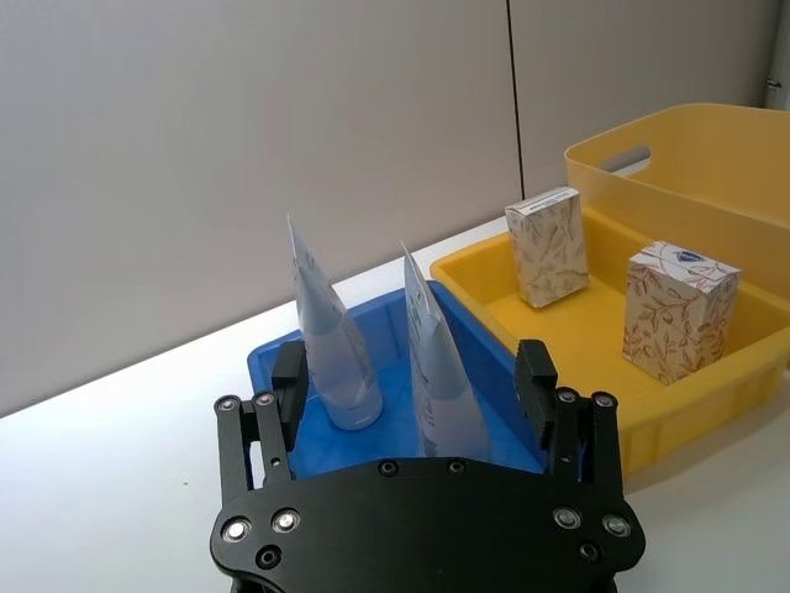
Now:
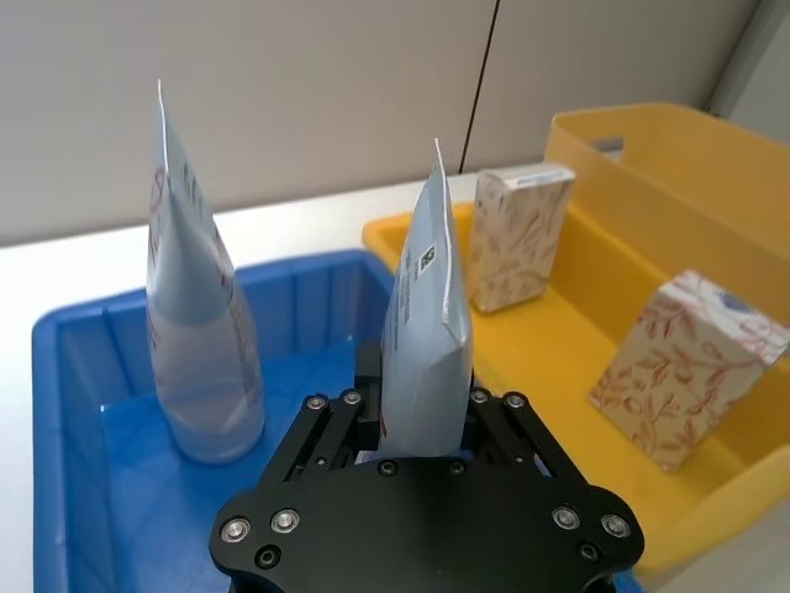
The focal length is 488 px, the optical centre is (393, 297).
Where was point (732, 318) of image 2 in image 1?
[683, 267]
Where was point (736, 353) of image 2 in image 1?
[687, 291]
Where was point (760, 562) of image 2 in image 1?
[766, 450]
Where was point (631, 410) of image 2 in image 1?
[649, 355]
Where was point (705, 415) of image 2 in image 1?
[691, 344]
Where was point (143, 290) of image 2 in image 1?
[300, 329]
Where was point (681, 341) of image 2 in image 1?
[656, 293]
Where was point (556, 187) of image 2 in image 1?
[563, 204]
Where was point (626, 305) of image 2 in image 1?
hidden
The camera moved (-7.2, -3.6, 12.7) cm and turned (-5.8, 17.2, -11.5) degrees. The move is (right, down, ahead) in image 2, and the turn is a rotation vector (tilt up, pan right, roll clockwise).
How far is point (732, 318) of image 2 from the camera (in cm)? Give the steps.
Match in image 1: (683, 267)
Lens distortion: small
Corrected for the turn = (683, 267) rotated by (5.8, -17.2, 11.5) degrees = (517, 262)
Parallax in x = 517 - 732 = -215 px
Pixels from centre = 517 - 393 = 124 px
Depth = (focal length · move right - pixels from centre · move ahead) / parallax = (488 · (-7.2) - 124 · 12.7) / (-215) = (-3513.6 - 1574.8) / (-215) = -5088.4 / (-215) = 23.7 cm
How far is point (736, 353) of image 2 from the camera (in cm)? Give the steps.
Match in image 1: (687, 291)
Lens distortion: small
Corrected for the turn = (687, 291) rotated by (5.8, -17.2, 11.5) degrees = (515, 283)
Parallax in x = 515 - 736 = -221 px
Pixels from centre = 515 - 393 = 122 px
Depth = (focal length · move right - pixels from centre · move ahead) / parallax = (488 · (-7.2) - 122 · 12.7) / (-221) = (-3513.6 - 1549.4) / (-221) = -5063 / (-221) = 22.9 cm
